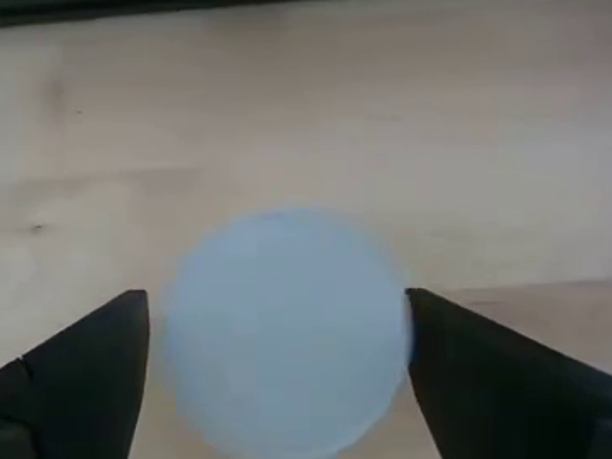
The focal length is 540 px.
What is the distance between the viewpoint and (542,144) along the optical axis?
0.176m

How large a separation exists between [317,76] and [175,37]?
4.6cm

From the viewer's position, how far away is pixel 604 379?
75mm

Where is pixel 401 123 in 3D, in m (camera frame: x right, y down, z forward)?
(0.029, -0.033, 0.172)

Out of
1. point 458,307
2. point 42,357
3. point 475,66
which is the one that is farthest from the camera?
point 475,66

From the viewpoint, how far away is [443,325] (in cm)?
9.3

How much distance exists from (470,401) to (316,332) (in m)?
0.029

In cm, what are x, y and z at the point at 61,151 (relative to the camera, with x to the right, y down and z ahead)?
(-7.5, -2.4, 15.9)

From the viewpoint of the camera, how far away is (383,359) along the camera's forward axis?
0.342 ft

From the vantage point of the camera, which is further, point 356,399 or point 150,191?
point 150,191

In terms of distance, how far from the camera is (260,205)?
0.165 meters

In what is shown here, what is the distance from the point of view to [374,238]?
0.168m

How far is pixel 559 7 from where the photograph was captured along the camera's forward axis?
0.180m

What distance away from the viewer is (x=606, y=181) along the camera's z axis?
17.7 centimetres

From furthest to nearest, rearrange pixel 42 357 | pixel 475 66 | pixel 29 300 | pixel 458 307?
pixel 475 66
pixel 29 300
pixel 458 307
pixel 42 357

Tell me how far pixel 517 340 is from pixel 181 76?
12.3 centimetres

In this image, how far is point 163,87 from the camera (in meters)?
0.164

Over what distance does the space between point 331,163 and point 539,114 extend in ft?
0.217

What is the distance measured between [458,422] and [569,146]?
0.387 ft

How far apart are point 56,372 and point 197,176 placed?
102mm

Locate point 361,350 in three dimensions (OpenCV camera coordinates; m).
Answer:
(0.010, 0.023, 0.104)

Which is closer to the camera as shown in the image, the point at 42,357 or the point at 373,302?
the point at 42,357

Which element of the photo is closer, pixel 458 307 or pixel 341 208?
pixel 458 307
